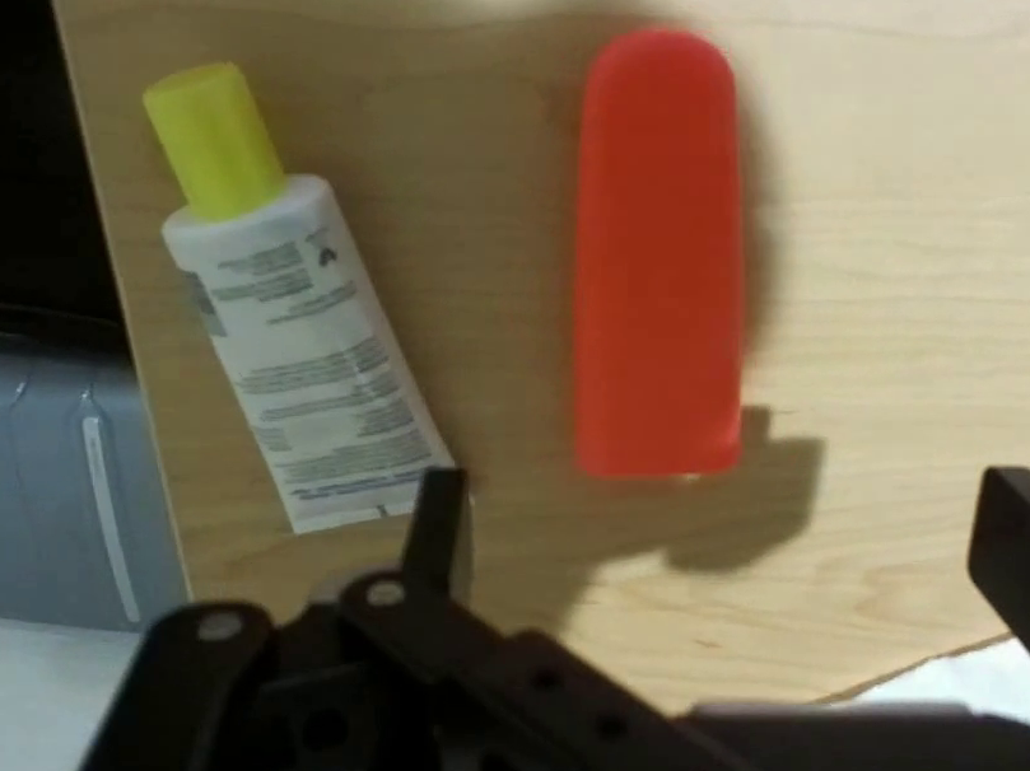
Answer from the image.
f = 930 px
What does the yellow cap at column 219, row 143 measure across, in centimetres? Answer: 2.1 centimetres.
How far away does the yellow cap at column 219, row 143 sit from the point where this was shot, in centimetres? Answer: 19.9 centimetres.
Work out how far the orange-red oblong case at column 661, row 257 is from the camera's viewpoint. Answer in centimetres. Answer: 20.2 centimetres.
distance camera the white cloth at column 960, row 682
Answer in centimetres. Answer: 29.1 centimetres.
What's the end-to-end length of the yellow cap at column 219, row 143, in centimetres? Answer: 3.1 centimetres.
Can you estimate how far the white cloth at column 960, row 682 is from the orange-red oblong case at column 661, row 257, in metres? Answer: 0.180 metres.
